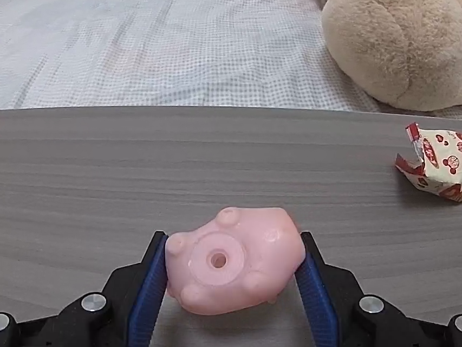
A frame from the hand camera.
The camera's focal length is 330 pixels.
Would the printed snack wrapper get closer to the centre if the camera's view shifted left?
no

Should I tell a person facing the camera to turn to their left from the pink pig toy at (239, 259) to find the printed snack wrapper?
yes

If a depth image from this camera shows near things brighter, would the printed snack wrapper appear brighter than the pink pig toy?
no

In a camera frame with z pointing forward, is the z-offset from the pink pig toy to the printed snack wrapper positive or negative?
positive

